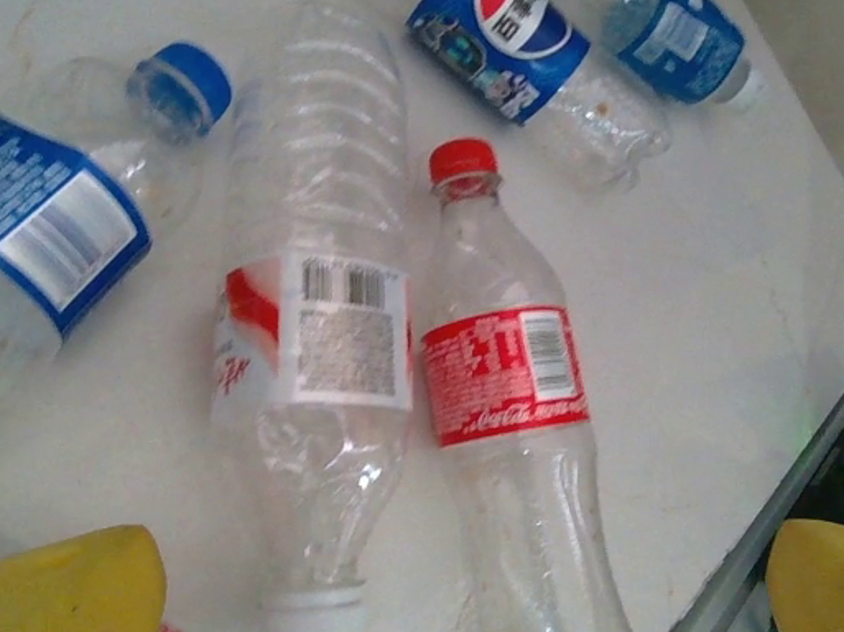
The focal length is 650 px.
To line the gripper up with the blue-capped Pepsi bottle near (x=482, y=20), it should move 10 millimeters to the right and 66 millimeters up.
With the gripper as reference, the red-capped Coca-Cola bottle near (x=509, y=404) sits to the right.
Depth-wise, along the approach, the blue-capped Pepsi bottle near (x=482, y=20) lies in front of the fingers by 261 millimeters.
The approach depth from the fingertips to the red-capped Coca-Cola bottle near (x=509, y=404) is about 128 millimeters.
